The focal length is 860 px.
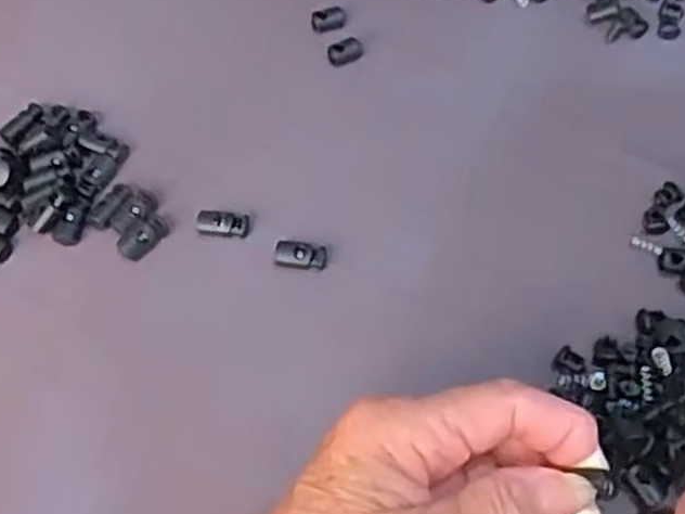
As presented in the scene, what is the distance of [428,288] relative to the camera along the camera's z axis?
1.145ft

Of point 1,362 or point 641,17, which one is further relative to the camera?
point 641,17

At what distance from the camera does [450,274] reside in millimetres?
352

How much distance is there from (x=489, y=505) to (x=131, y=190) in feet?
0.665

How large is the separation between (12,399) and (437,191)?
0.626 feet

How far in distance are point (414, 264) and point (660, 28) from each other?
0.181 metres

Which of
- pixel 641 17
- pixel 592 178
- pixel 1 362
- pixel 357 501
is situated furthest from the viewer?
pixel 641 17

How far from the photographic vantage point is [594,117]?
390mm

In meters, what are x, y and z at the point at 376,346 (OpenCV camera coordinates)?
(0.013, 0.035, 0.337)

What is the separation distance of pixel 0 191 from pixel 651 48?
0.992 feet

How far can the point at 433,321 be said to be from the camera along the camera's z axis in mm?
342

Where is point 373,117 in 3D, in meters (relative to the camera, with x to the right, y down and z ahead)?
(0.014, -0.063, 0.391)

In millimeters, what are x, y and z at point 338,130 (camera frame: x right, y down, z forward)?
(-2, -56, 387)

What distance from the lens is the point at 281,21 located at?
41.9 cm

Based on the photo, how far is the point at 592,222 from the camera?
362 mm

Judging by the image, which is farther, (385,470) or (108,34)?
(108,34)

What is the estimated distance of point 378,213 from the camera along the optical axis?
0.367 meters

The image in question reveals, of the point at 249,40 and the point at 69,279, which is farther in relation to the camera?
the point at 249,40

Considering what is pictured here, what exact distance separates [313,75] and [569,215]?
13.4 centimetres

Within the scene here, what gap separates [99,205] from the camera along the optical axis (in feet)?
1.184

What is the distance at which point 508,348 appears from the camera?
0.335m

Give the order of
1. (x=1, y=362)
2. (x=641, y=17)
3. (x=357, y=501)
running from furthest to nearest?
(x=641, y=17) > (x=1, y=362) > (x=357, y=501)

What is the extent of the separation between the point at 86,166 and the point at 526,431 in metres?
0.217
